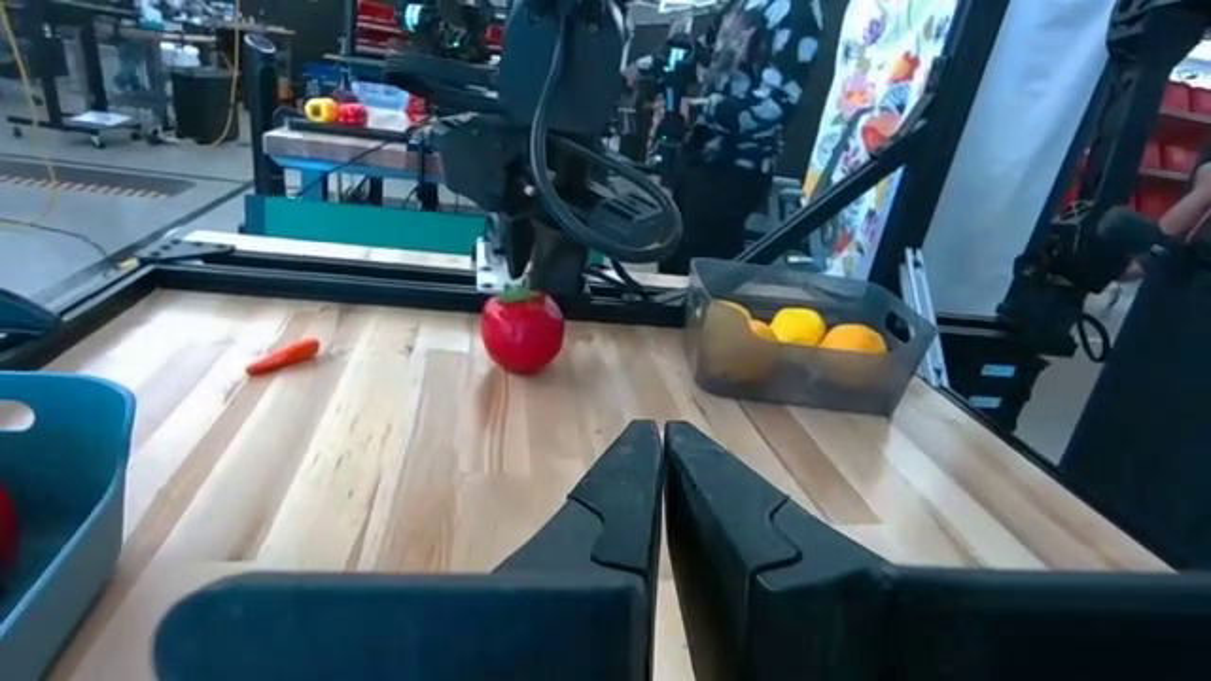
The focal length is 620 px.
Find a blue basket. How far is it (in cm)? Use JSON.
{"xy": [57, 492], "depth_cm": 26.5}
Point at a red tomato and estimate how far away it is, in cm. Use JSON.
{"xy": [523, 330], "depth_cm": 47.7}
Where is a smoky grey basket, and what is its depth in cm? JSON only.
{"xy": [810, 360], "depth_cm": 50.4}
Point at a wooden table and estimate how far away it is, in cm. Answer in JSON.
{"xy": [379, 454], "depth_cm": 37.7}
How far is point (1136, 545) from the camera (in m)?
0.402
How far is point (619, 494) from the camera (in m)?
0.074
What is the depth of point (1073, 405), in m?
2.145
